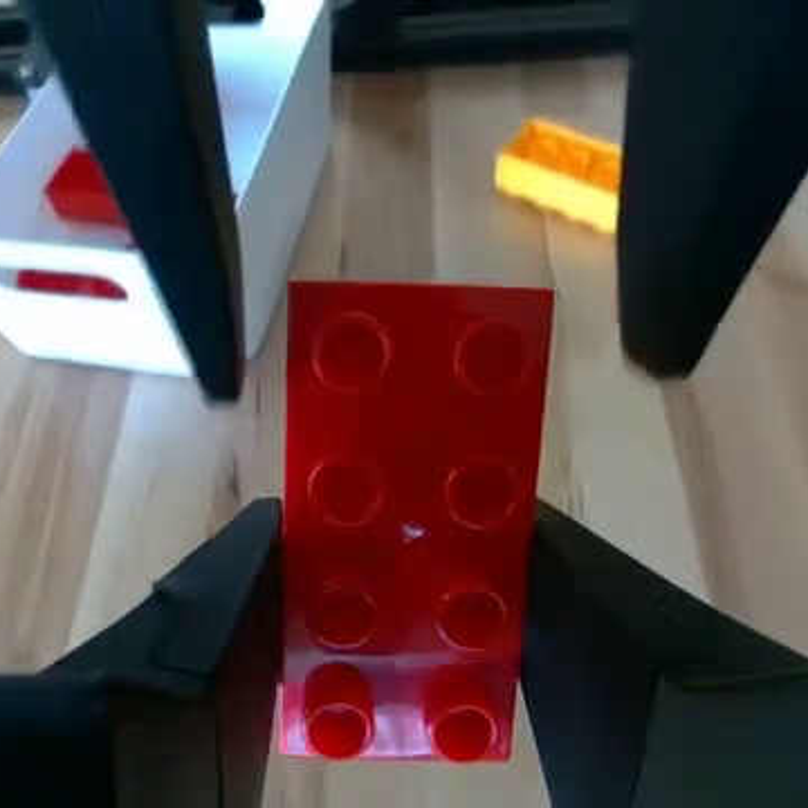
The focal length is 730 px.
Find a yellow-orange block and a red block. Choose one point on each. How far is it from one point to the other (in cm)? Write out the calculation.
Yellow-orange block: pixel (559, 167), depth: about 34.6 cm
Red block: pixel (416, 357), depth: about 8.8 cm
Gap in the image plane: about 14.9 cm
Depth gap = 34.6 - 8.8 = 25.8 cm
Distance = sqrt(gap in the image plane^2 + depth gap^2) = sqrt(14.9^2 + 25.8^2) = 29.8 cm
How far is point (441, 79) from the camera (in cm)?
42.1
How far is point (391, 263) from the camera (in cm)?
34.6
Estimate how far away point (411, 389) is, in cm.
8.8
